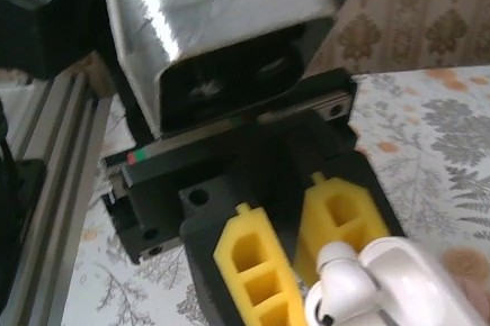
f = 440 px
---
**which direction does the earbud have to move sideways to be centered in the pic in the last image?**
left

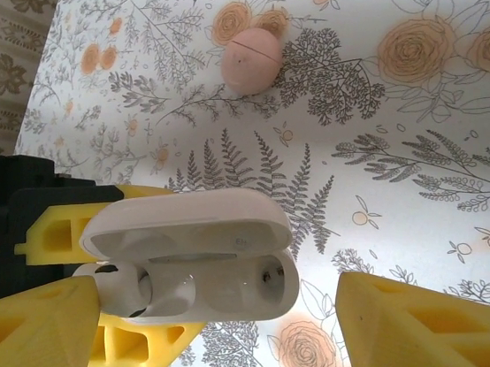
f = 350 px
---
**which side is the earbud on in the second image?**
left

